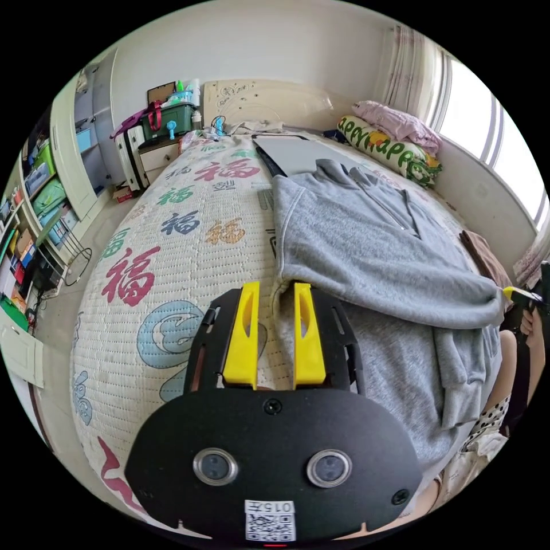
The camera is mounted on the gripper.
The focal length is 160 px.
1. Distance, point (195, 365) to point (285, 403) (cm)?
4.5 cm
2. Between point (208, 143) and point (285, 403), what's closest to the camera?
point (285, 403)
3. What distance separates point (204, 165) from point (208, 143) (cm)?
54.1 cm
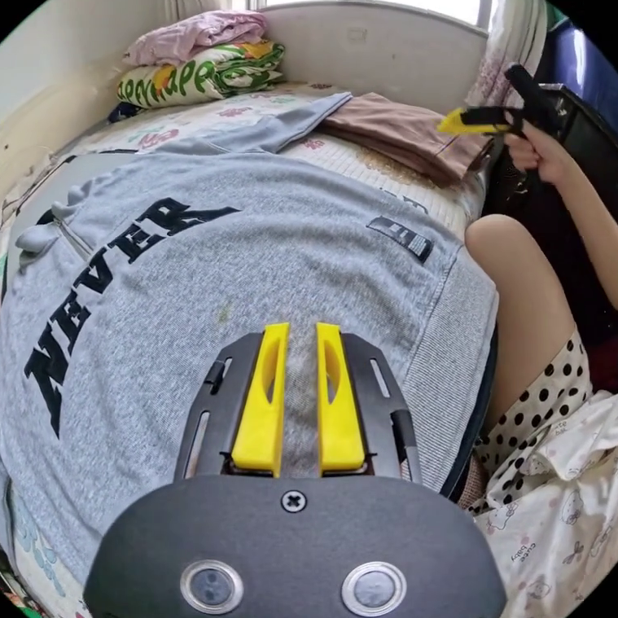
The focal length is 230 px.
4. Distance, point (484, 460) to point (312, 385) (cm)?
34.9 cm
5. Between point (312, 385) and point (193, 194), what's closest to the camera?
point (312, 385)
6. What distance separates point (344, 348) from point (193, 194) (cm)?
29.4 cm
